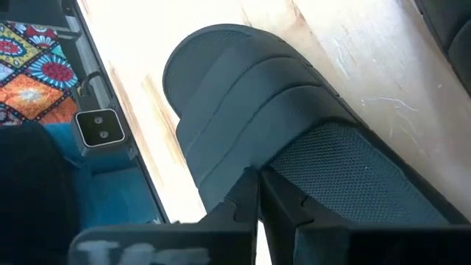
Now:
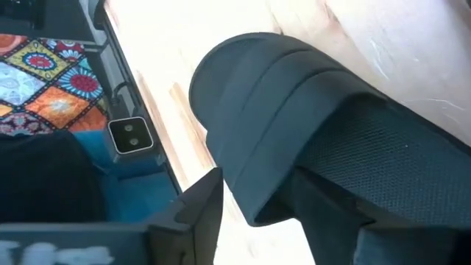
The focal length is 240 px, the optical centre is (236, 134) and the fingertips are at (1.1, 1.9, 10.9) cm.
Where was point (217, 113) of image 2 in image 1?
[192, 107]
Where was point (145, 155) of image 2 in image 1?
[116, 149]
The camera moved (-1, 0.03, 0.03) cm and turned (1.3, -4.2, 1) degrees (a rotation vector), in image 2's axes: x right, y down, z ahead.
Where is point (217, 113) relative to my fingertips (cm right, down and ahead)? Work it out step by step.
In image 1: (192, 107)
Lens distortion: small
With the camera's turn undone = (192, 107) rotated by (-1.3, 4.2, -1) degrees = (210, 113)
Shift in x = 210 - 217 = -7 px, too small to triangulate
Depth ≈ 14.1 cm
Right of the camera = (x - centre x) × depth / focal length = (217 - 236) × 14.1 / 240 = -1.1 cm
Down from the camera = (y - centre y) × depth / focal length = (113 - 134) × 14.1 / 240 = -1.2 cm
Offset = (right, down, depth) - fingertips = (-1.1, -1.2, 14.1) - (1.1, 1.9, 10.9) = (-2.2, -3.1, 3.2) cm
Between the fingers? no
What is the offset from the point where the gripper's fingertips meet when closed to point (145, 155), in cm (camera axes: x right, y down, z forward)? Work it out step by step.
In image 1: (116, 149)
Lens distortion: small
With the camera's turn undone = (116, 149) rotated by (-1.3, 4.2, -1) degrees = (137, 156)
Shift in x = 137 - 145 = -8 px, too small to triangulate
Depth ≈ 28.0 cm
Right of the camera = (x - centre x) × depth / focal length = (145 - 236) × 28.0 / 240 = -10.6 cm
Down from the camera = (y - centre y) × depth / focal length = (155 - 134) × 28.0 / 240 = 2.5 cm
Offset = (right, down, depth) - fingertips = (-10.6, 2.5, 28.0) - (1.1, 1.9, 10.9) = (-11.7, 0.6, 17.1) cm
Between the fingers? no
